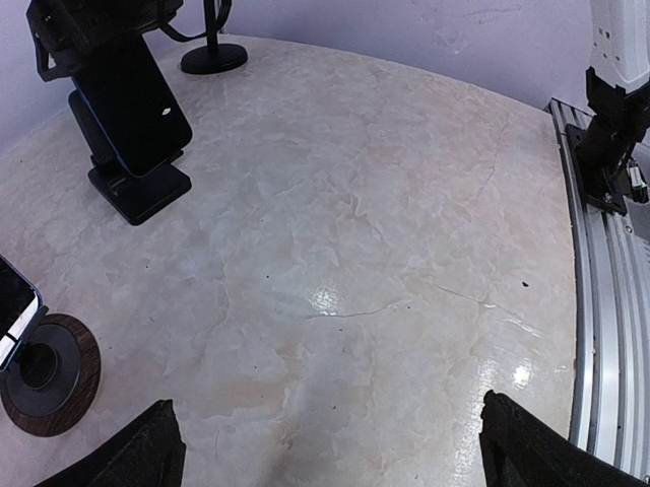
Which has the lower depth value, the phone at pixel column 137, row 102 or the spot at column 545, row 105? the phone at pixel column 137, row 102
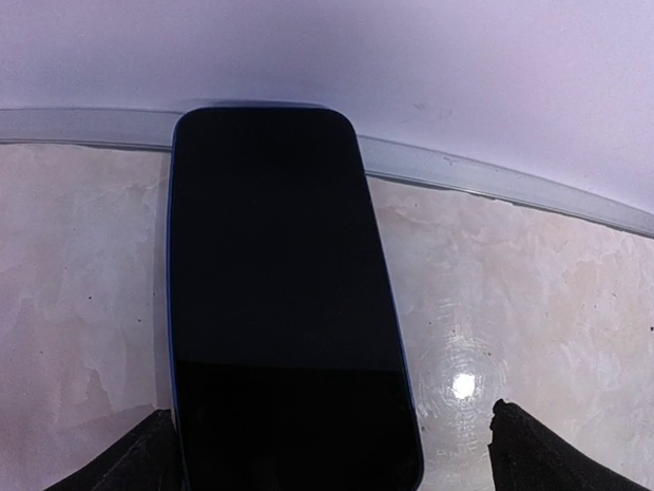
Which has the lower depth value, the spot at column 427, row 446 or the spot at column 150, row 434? the spot at column 150, row 434
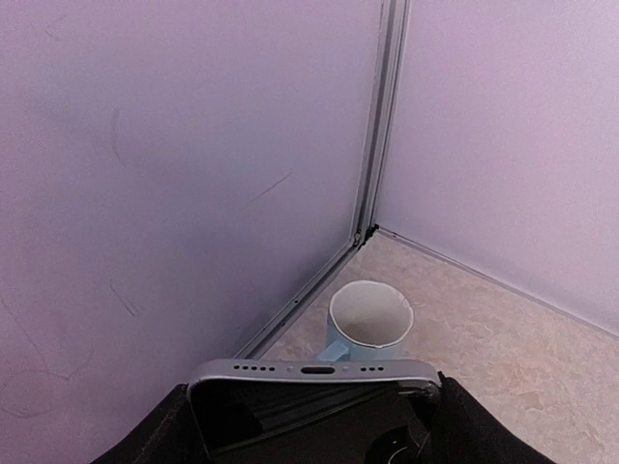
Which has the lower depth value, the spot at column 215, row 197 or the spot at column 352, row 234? the spot at column 215, row 197
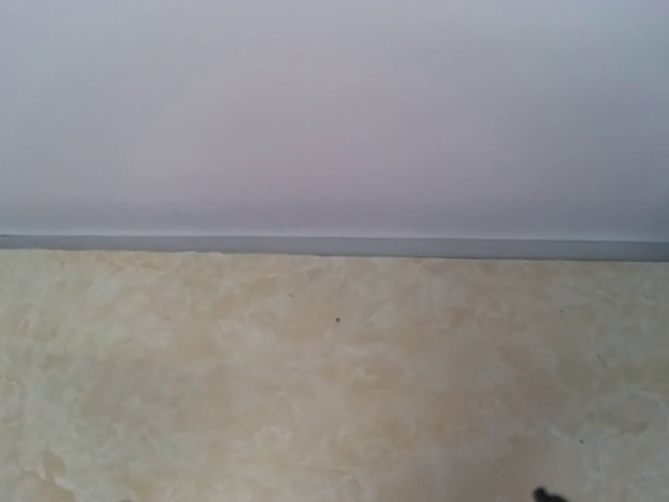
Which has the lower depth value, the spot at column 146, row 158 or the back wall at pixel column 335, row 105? the back wall at pixel column 335, row 105
